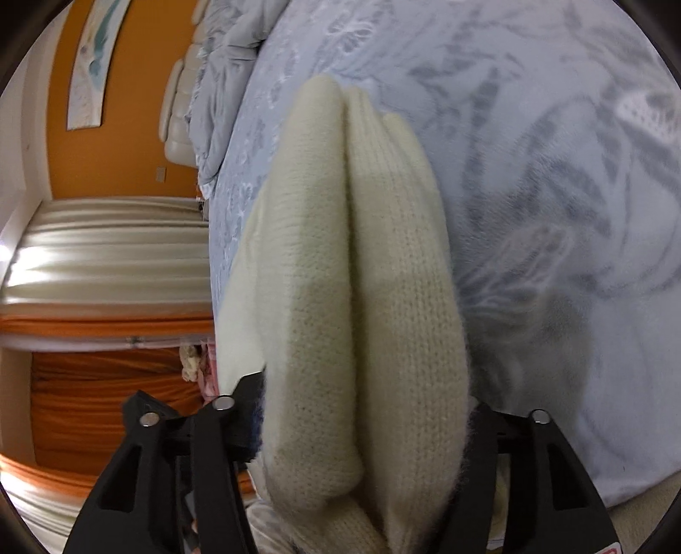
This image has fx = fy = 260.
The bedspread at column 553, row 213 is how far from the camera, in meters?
about 0.074 m
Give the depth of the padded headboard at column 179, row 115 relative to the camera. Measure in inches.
about 49.7 in
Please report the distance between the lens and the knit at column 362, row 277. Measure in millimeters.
about 76 mm
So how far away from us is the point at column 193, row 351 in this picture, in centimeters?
about 155.2 cm
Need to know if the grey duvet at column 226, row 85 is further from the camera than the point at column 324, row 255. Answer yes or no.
yes
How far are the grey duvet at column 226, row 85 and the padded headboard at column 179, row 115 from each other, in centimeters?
about 92.4 cm
